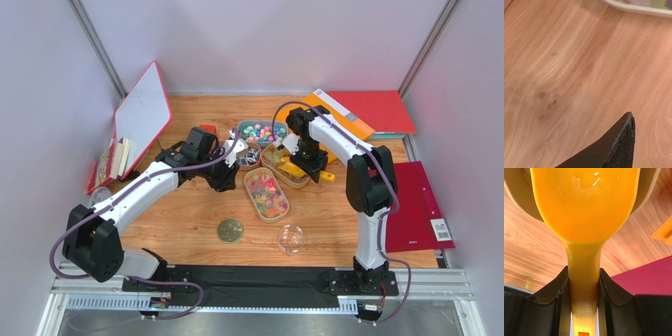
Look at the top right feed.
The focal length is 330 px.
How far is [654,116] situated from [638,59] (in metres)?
0.050

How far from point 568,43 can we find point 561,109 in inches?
2.12

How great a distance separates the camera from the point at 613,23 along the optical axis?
0.269m

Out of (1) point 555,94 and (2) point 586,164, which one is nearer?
(2) point 586,164

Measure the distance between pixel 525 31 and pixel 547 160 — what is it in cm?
10.6

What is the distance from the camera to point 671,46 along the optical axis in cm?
26.7

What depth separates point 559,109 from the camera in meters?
0.283

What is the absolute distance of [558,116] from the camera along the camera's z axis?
28.4 cm

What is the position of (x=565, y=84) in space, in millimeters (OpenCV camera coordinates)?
(-16, 0, 280)

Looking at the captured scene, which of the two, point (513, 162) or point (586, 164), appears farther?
point (513, 162)

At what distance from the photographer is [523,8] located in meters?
0.275

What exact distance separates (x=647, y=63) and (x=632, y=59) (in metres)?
0.013

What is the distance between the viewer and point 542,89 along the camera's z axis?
28.3cm

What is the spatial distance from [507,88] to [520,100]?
0.013m

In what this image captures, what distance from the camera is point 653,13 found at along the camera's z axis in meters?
0.244

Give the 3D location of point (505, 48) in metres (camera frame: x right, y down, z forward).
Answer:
(-0.062, -0.028, 0.281)

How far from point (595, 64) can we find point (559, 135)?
0.216 feet

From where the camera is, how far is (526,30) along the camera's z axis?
10.91 inches

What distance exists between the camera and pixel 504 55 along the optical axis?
28.2 cm

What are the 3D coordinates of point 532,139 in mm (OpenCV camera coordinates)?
(-43, 45, 289)
